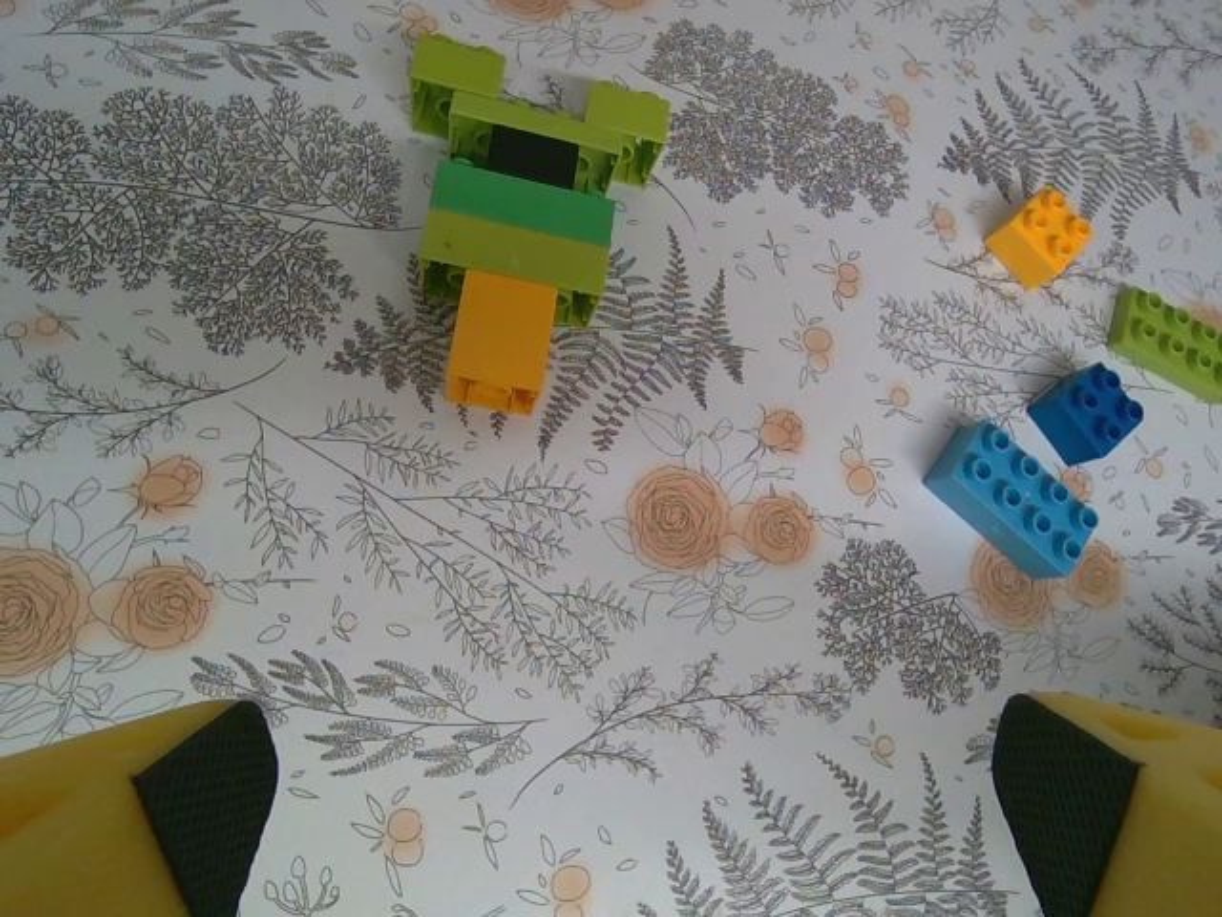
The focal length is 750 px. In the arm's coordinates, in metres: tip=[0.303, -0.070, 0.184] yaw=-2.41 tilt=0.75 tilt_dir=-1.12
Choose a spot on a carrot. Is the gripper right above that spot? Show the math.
Carrot: pixel (505, 337)
Where the gripper would land: (505, 688)
Gap right in the picture ≈ -0.006 m
Gap up in the picture ≈ 0.113 m
Picture right, in the arm's axes = (cos(yaw), sin(yaw)) = (cos(-2.41), sin(-2.41)) = (-0.744, -0.668)
Picture up, in the arm's axes = (-sin(yaw), cos(yaw)) = (0.668, -0.744)
Move = gap right · picture right + gap up · picture up = -0.006 · (-0.744, -0.668) + 0.113 · (0.668, -0.744) = (0.080, -0.080) m
New position = tip + move = (0.303, -0.070) + (0.080, -0.080) = (0.383, -0.150) m
Length of the move = √(0.080² + (-0.080)²) = 0.113 m
Lined up (within 0.02 m)? 0.113 ≥ 0.02, so no
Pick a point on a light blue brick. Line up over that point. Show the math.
Light blue brick: pixel (1012, 497)
Where the gripper would land: (505, 688)
Gap right in the picture ≈ 0.196 m
Gap up in the picture ≈ 0.069 m
Picture right, in the arm's axes = (cos(yaw), sin(yaw)) = (cos(-2.41), sin(-2.41)) = (-0.744, -0.668)
Picture up, in the arm's axes = (-sin(yaw), cos(yaw)) = (0.668, -0.744)
Move = gap right · picture right + gap up · picture up = 0.196 · (-0.744, -0.668) + 0.069 · (0.668, -0.744) = (-0.100, -0.182) m
New position = tip + move = (0.303, -0.070) + (-0.100, -0.182) = (0.203, -0.252) m
Length of the move = √((-0.100)² + (-0.182)²) = 0.208 m
Already lined up (within 0.02 m)? 0.208 ≥ 0.02, so no
